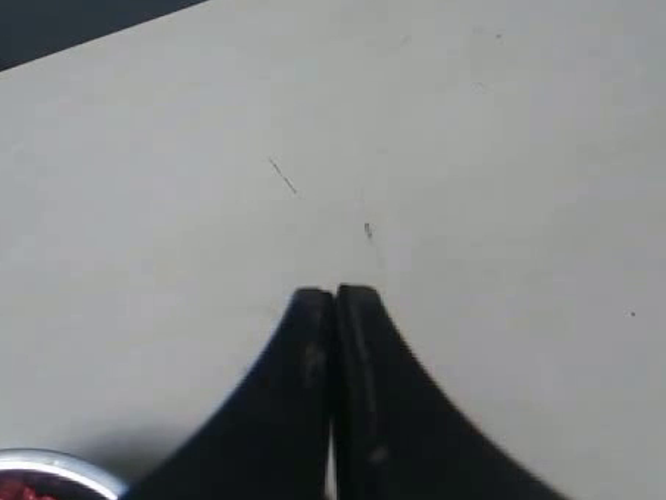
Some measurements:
1. Please report the distance between the fingertips and the steel bowl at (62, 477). (in mm) Return JSON.
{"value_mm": 227}
